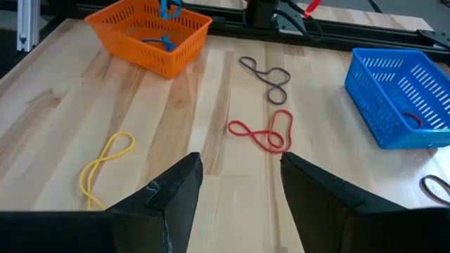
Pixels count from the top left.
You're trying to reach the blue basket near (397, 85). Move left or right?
Easy: right.
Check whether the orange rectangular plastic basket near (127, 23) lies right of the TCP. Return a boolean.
false
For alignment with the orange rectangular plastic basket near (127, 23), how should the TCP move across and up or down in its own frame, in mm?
It's 173 mm left and 81 mm up in the gripper's frame.
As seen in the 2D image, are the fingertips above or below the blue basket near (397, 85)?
In the 2D image, the fingertips are below the blue basket near (397, 85).
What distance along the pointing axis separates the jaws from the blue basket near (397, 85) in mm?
About 268 mm, forward only.
